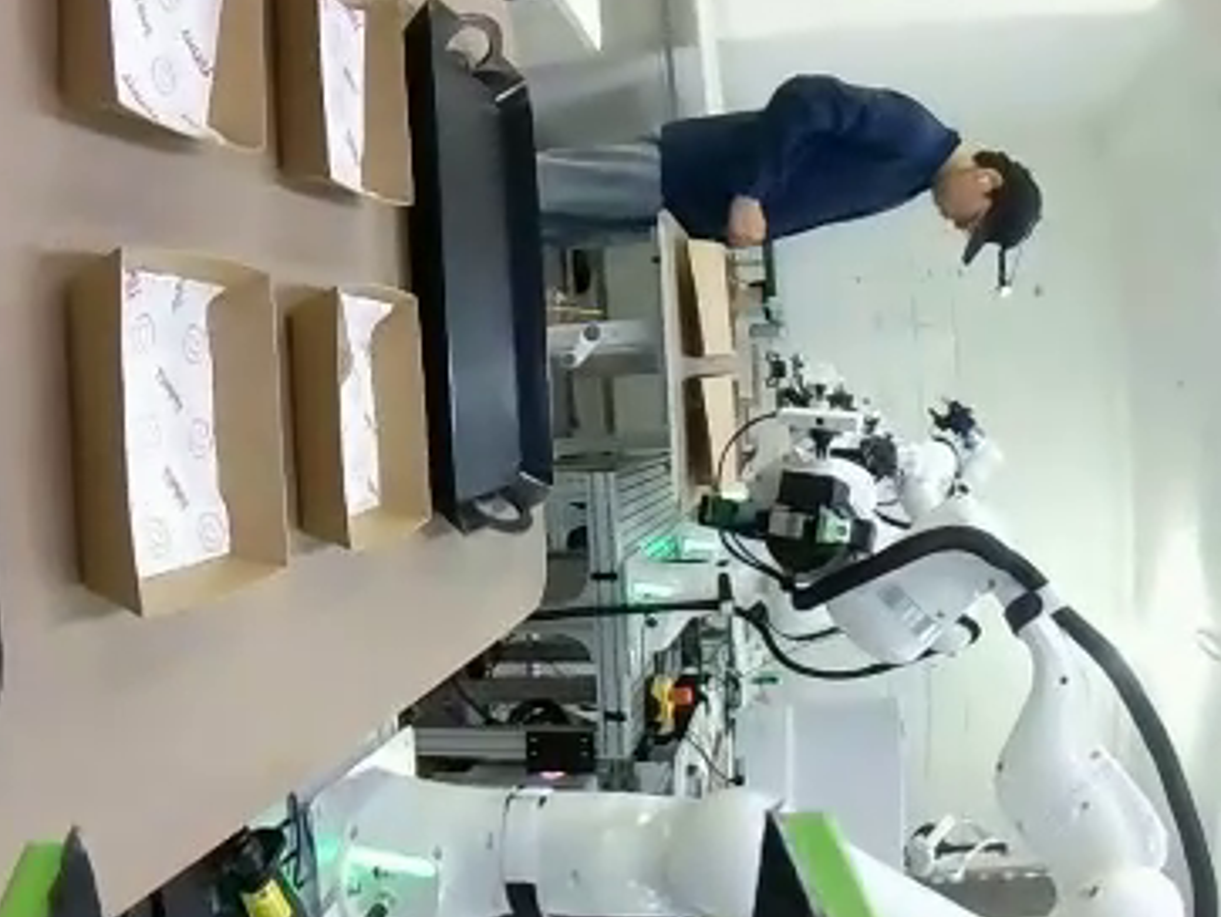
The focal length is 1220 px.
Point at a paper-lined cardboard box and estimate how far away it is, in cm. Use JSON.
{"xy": [123, 352], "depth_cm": 45.7}
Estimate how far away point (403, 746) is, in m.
1.172
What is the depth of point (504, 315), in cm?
104.0
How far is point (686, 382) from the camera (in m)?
2.565
